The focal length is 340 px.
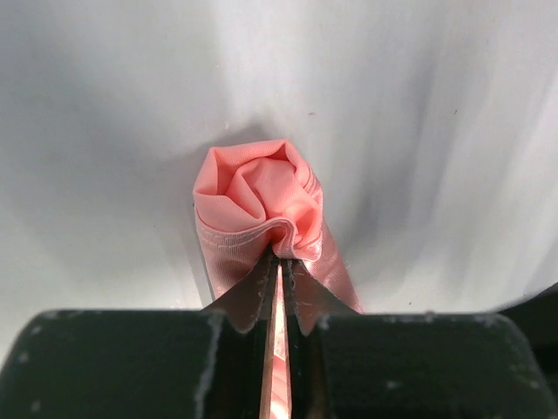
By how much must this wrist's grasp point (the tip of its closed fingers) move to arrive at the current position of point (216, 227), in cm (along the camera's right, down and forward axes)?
(-2.3, -1.2, -1.9)

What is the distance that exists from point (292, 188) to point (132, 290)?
7.8 cm

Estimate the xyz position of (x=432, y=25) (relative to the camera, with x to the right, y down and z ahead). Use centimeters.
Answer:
(6.6, -8.2, 14.9)

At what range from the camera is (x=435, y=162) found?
0.198 metres

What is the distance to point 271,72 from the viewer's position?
0.124 m

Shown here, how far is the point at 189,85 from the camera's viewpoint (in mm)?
113

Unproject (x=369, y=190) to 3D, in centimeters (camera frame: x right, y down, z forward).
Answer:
(4.7, -1.2, 18.2)

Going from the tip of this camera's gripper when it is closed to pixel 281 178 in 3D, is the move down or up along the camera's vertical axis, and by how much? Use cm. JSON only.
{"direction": "up", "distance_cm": 3.1}

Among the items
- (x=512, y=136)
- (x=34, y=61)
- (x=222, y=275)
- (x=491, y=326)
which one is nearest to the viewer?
(x=491, y=326)

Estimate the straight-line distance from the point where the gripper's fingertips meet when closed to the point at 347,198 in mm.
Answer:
51

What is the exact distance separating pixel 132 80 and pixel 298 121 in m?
0.064

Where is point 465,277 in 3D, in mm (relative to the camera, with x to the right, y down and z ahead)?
(161, 57, 297)

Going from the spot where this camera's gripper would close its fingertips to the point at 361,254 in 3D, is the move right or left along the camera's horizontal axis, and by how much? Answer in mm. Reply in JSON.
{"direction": "right", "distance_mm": 50}

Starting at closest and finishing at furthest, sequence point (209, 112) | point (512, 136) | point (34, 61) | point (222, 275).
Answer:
point (34, 61)
point (209, 112)
point (222, 275)
point (512, 136)

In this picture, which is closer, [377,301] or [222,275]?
[222,275]

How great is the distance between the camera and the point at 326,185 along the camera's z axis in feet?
0.541

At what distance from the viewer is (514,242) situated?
315 mm

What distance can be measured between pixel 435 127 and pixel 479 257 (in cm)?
16.5

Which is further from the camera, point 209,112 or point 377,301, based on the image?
point 377,301

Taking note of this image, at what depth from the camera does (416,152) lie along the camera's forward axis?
185 mm

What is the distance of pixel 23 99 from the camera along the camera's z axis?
0.307 feet

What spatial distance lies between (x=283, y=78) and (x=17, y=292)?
0.122 meters

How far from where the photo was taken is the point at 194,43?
108 mm

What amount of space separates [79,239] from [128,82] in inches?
2.26

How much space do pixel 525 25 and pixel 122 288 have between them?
0.236 meters

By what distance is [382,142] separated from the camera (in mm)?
169

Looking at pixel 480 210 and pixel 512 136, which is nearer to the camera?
pixel 512 136
